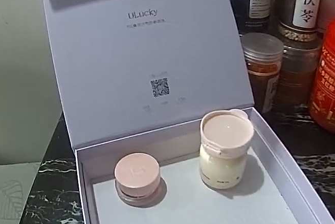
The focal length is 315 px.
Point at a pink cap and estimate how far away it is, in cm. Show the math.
Pixel: (225, 154)
Edge pixels: (201, 134), (253, 134)
Size in pixels = 253 − 201 = 52 px
Actual size ≈ 5.7 cm
Depth = focal length × actual size ÷ size in pixels = 315 × 5.7 ÷ 52 = 34.5 cm
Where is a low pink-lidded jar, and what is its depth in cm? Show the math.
Pixel: (137, 175)
Edge pixels: (132, 153), (145, 206)
Size in pixels = √((145 − 132)² + (206 − 153)²) = 55 px
Actual size ≈ 6.2 cm
Depth = focal length × actual size ÷ size in pixels = 315 × 6.2 ÷ 55 = 35.5 cm
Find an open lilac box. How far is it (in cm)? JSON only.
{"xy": [302, 196], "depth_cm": 31.3}
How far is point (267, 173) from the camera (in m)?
0.378
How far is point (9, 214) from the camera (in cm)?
68.3
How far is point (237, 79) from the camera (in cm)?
37.3
